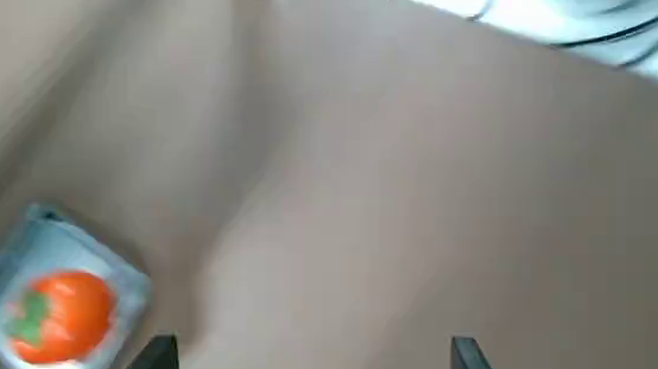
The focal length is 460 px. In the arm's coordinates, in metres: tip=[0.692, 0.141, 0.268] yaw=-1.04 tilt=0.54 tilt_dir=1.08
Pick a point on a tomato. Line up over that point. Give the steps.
Tomato: at (62, 315)
Spot straight below the gripper: (427, 340)
Gap right in the image ≈ -0.311 m
Gap up in the image ≈ 0.023 m
Image right, in the arm's axes = (cos(yaw), sin(yaw)) = (cos(-1.04), sin(-1.04)) = (0.506, -0.862)
Image up, in the arm's axes = (-sin(yaw), cos(yaw)) = (0.862, 0.506)
Move = gap right * image right + gap up * image up = -0.311 * (0.506, -0.862) + 0.023 * (0.862, 0.506) = (-0.138, 0.280) m
Target = tip + move = (0.692, 0.141) + (-0.138, 0.280) = (0.554, 0.421) m
Distance to move = sqrt((-0.138)^2 + 0.280^2) = 0.312 m
Lined up to begin with (within 0.02 m)? 0.312 >= 0.02, so no
